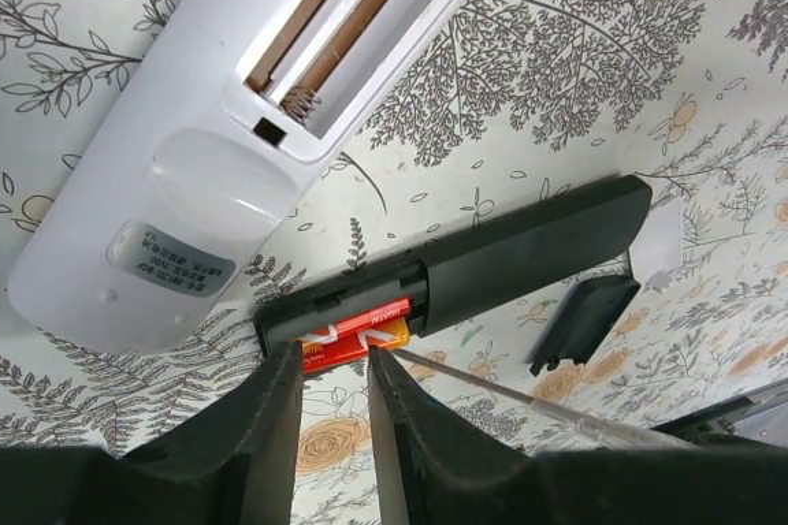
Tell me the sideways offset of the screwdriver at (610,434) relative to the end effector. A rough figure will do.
Close to 0.09 m to the right.
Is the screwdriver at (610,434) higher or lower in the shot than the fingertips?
The screwdriver at (610,434) is lower in the shot.
